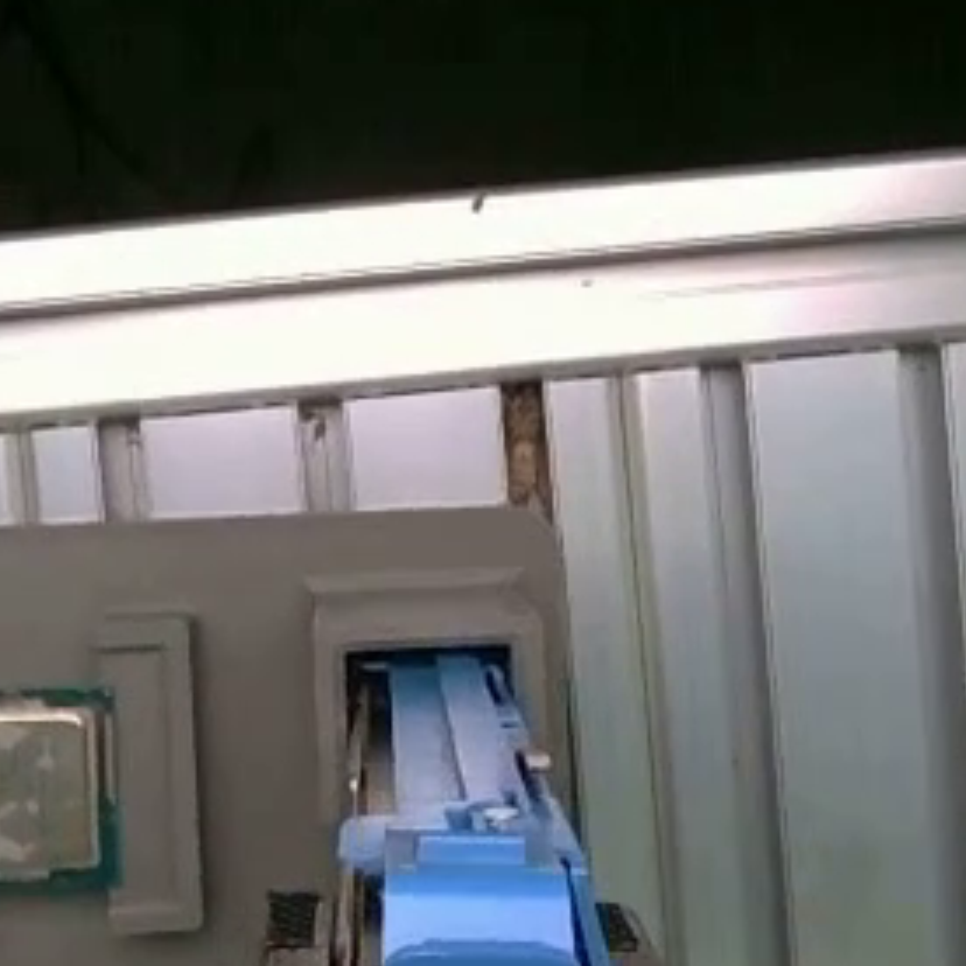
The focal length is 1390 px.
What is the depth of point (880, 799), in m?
0.28
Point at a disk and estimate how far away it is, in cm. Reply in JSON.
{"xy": [456, 768], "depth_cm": 17.8}
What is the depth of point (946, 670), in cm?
27.9
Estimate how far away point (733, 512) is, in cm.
27.8
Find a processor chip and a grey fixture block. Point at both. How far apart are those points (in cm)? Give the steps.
Processor chip: at (8, 785), depth ≈ 25.5 cm
Grey fixture block: at (215, 575), depth ≈ 26.8 cm
Gap across the image ≈ 5.2 cm
Depth gap = 26.8 - 25.5 = 1.3 cm
Distance = sqrt(gap across the image^2 + depth gap^2) = sqrt(5.2^2 + 1.3^2) = 5.4 cm
